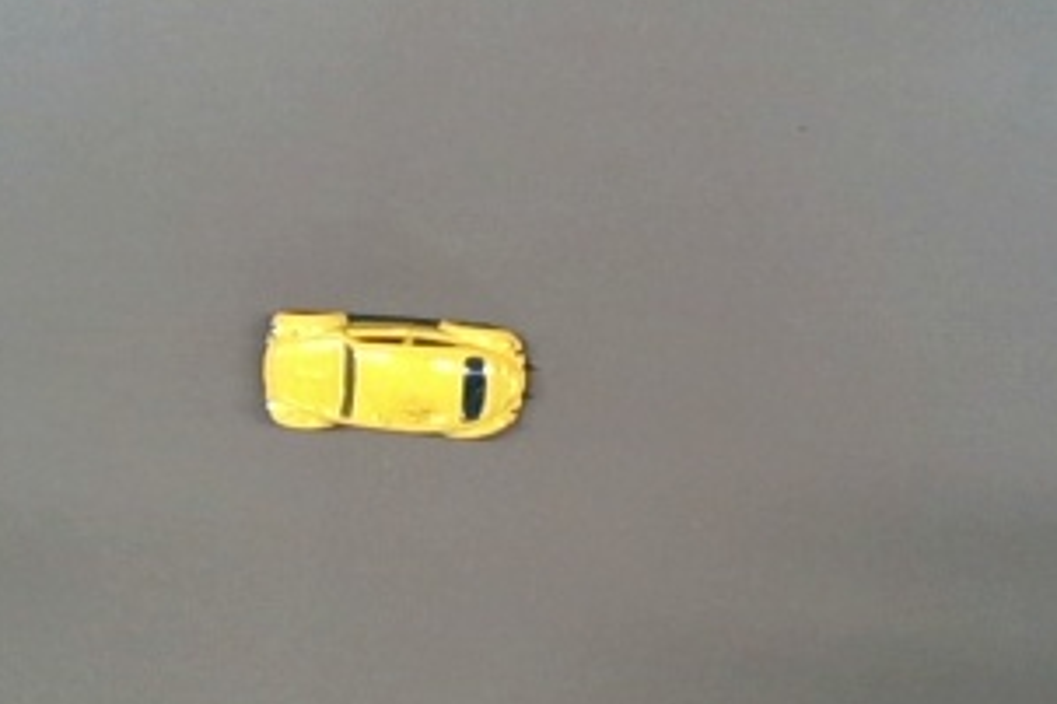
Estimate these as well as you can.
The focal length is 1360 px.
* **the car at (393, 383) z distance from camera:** 53 centimeters
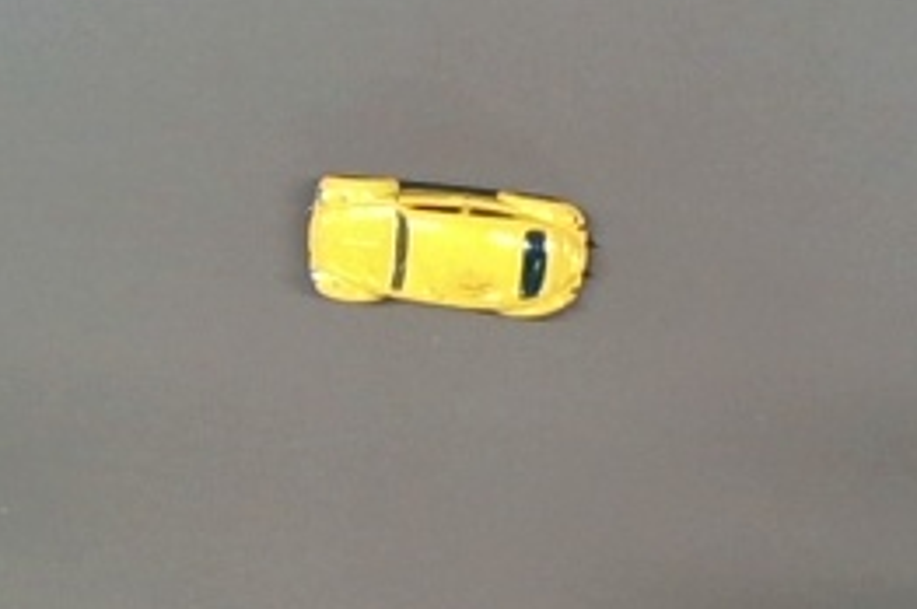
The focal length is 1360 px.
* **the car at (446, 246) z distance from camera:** 50 centimeters
